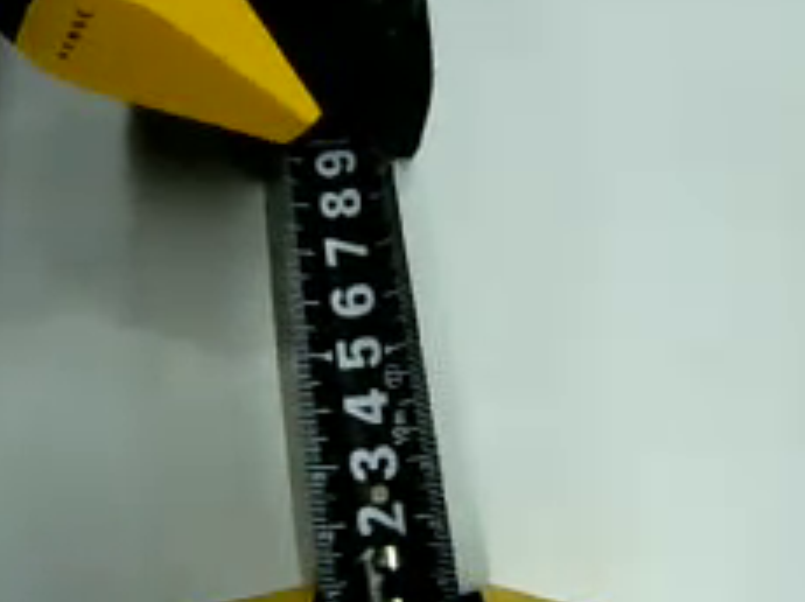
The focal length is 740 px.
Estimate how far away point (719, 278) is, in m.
0.145
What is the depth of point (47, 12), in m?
0.100
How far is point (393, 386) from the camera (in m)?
0.117
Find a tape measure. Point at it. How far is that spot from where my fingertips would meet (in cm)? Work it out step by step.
Where the fingertips would meet: at (415, 561), depth ≈ 12.5 cm
Tape measure: at (362, 425), depth ≈ 11.6 cm
Forward = object depth - fingertip depth = 11.6 - 12.5 = -0.9 cm
Right of the fingertips ≈ -0.9 cm
Down from the fingertips ≈ -2.9 cm
Total distance = sqrt(forward^2 + right^2 + down^2) = sqrt((-0.9)^2 + (-0.9)^2 + (-2.9)^2) = 3.2 cm
